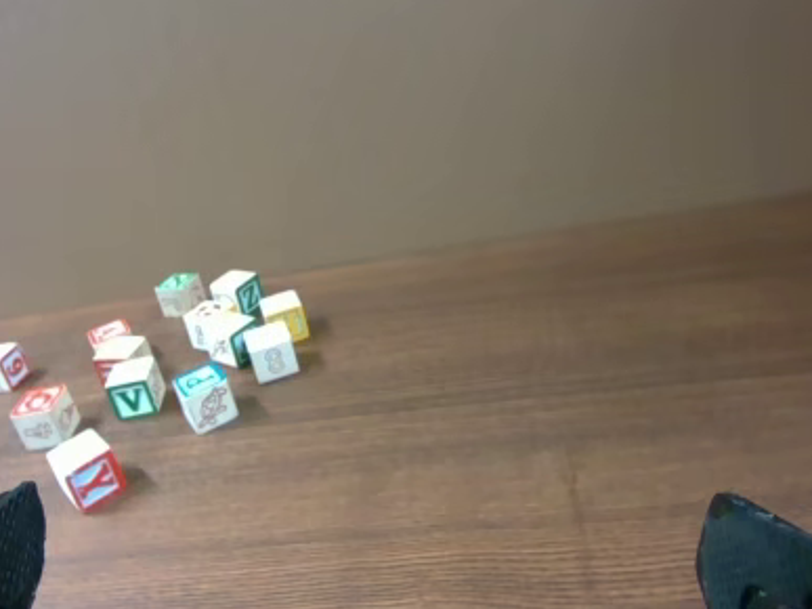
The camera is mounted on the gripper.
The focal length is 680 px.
[request] By how much, and which way, is the pale pretzel-marked cube at (267, 339) off to the side of the gripper?
[reply] 2.9 inches to the left
[request] Please estimate how far the pale pretzel-marked cube at (267, 339) lies ahead of the gripper tips along its pointing axis.
[reply] 13.5 inches
[request] What's the camera's distance to the pale wooden cube at (45, 416)?
[reply] 17.8 inches
[request] The gripper needs to line up with the pale wooden cube at (45, 416); what side-to-side move does that take?
[reply] 8.6 inches to the left
